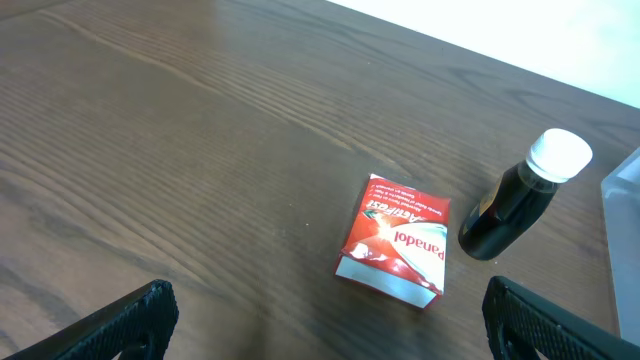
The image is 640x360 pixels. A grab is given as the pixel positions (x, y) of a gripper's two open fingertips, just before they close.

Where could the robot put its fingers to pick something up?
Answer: [[501, 155], [572, 204]]

